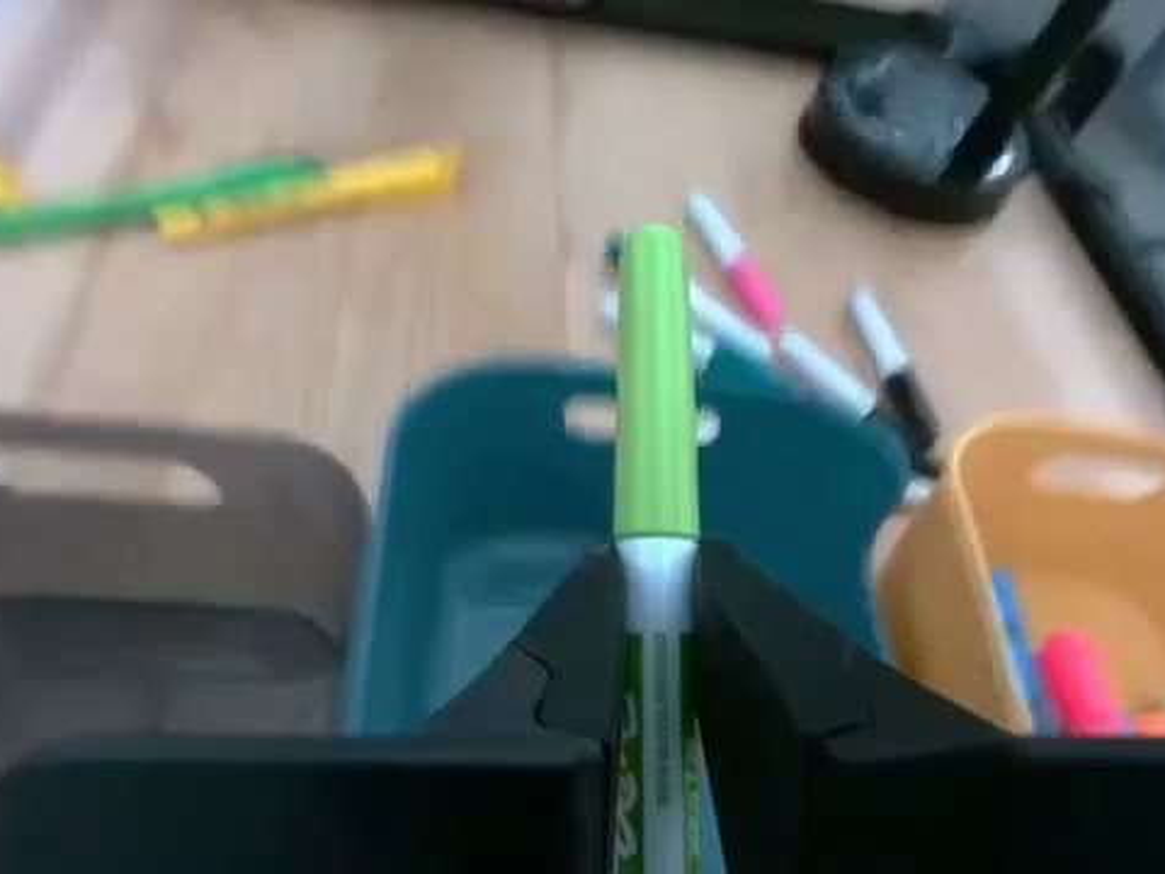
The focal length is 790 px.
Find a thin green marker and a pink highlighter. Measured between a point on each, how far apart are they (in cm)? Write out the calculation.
Thin green marker: pixel (654, 445), depth ≈ 10.1 cm
Pink highlighter: pixel (1069, 659), depth ≈ 25.8 cm
Difference in the image plane ≈ 17.0 cm
Depth difference = 25.8 − 10.1 = 15.7 cm
Total distance = √(difference in the image plane² + depth difference²) = √(17.0² + 15.7²) = 23.1 cm
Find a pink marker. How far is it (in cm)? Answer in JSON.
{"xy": [751, 287], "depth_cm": 36.3}
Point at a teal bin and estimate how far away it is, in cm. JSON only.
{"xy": [498, 484], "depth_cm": 25.2}
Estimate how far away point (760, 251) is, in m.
0.39
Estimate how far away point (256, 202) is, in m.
0.34
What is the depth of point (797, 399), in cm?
23.1
